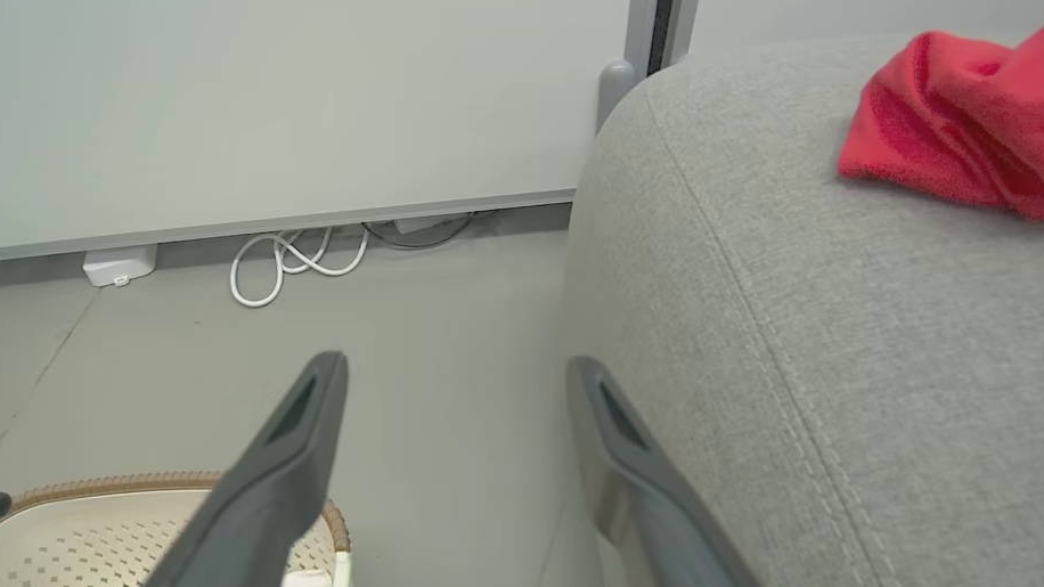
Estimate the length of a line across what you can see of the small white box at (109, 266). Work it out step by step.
Actual span ~ 9.9 cm
Edge pixels: (83, 269), (155, 263)
Span in the image = sqrt((155 - 83)**2 + (269 - 263)**2) = 72 px
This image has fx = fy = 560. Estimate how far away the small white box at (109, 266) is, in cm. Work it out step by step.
Depth = focal length * actual span / span in the image = 560 * 9.9 / 72 = 77.0 cm
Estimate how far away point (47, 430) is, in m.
0.64
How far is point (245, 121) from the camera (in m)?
0.66
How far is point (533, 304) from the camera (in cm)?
71.1
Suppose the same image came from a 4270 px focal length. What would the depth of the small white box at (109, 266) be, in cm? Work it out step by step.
Depth = focal length * actual span / span in the image = 4270 * 9.9 / 72 = 587.1 cm
